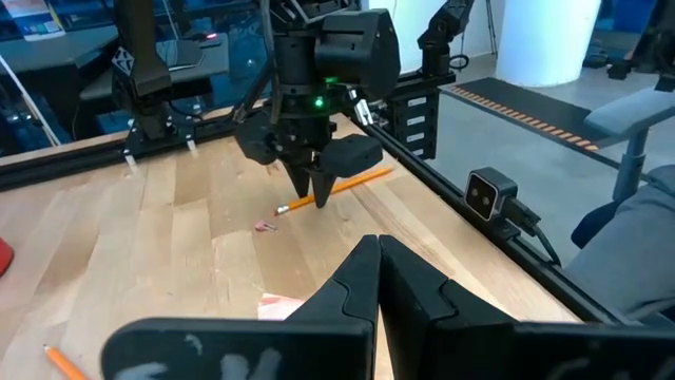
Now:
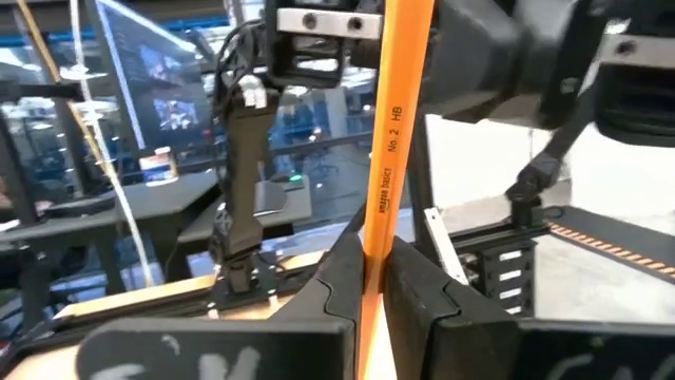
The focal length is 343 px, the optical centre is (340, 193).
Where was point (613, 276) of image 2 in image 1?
[515, 138]
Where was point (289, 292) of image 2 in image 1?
[207, 141]
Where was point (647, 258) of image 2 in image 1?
[544, 122]
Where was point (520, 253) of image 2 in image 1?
[425, 100]
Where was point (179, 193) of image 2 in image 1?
[70, 46]
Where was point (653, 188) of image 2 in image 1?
[564, 59]
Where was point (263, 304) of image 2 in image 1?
[181, 150]
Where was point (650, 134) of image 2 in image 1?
moved
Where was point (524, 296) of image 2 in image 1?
[427, 140]
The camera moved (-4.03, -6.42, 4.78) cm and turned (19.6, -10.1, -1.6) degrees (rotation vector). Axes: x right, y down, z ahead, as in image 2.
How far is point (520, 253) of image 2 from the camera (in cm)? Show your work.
Match in image 1: (425, 100)
Lens distortion: small
Without the rotation = (425, 100) rotated by (-19.6, 10.1, 1.6) degrees = (490, 221)
Shift in y = 221 - 253 = -32 px
Pixels from centre = 221 - 193 = 28 px
Depth = (focal length * move down - pixels from centre * move ahead) / shift = (343 * (-6.42) - 28 * 4.78) / (-32) = (-2202.06 - 133.84) / (-32) = -2335.9 / (-32) = 73.0 cm
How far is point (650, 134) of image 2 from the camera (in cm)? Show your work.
Match in image 1: it moved, so can't triangulate
Depth by eye ~ 13.2 cm
